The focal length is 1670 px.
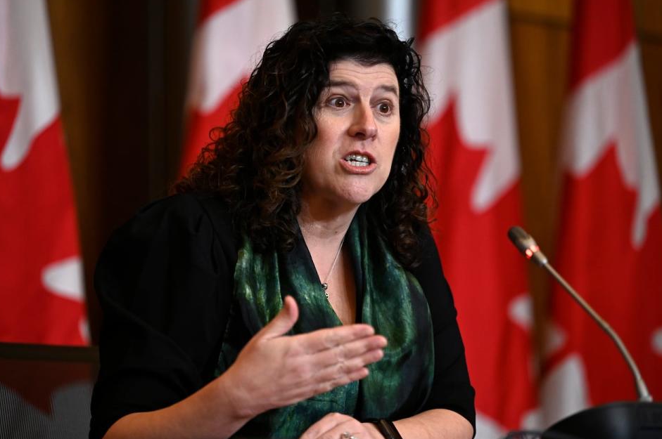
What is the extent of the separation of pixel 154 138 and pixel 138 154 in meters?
0.10

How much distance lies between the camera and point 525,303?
6410 mm

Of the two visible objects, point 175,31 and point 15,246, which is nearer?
point 15,246

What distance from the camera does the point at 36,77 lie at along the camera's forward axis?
16.8ft

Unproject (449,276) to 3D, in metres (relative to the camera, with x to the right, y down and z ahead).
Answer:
(0.44, 0.21, 6.20)

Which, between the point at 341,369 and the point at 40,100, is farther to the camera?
the point at 40,100

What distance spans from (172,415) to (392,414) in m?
0.84

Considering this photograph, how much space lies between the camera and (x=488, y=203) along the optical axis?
636 centimetres

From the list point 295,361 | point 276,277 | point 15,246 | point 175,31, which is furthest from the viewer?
point 175,31

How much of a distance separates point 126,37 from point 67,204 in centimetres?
126

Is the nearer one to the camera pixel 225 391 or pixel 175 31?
pixel 225 391

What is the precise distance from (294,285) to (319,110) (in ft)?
1.23

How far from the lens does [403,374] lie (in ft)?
11.4

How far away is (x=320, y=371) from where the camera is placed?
2.49m

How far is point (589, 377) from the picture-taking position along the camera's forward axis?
682 cm

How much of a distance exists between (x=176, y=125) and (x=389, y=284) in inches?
114

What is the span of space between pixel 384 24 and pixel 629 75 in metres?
3.38

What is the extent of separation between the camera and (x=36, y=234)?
16.6 feet

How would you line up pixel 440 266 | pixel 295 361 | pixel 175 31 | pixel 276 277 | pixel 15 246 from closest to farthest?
1. pixel 295 361
2. pixel 276 277
3. pixel 440 266
4. pixel 15 246
5. pixel 175 31

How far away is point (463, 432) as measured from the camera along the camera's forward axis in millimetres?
3479

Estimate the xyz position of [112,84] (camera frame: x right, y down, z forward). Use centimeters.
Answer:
(-82, -51, 623)

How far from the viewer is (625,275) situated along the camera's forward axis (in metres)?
6.75

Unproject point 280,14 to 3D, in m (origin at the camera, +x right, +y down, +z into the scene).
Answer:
(-0.18, -0.72, 5.81)
